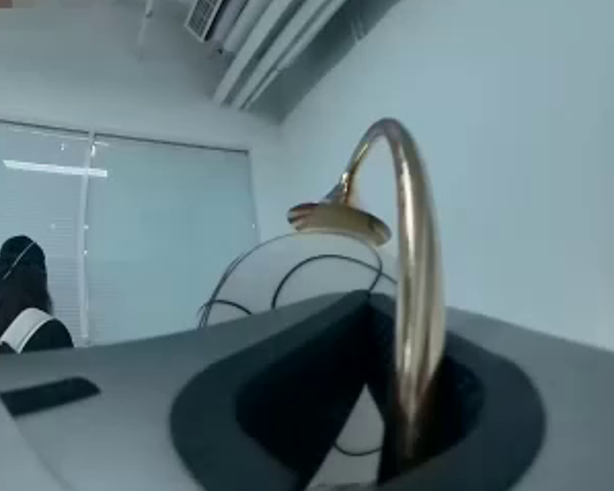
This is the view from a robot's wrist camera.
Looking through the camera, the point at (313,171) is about two hundred six centimetres away.
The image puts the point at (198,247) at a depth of two hundred three centimetres.
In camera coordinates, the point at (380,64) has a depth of one hundred forty-six centimetres.
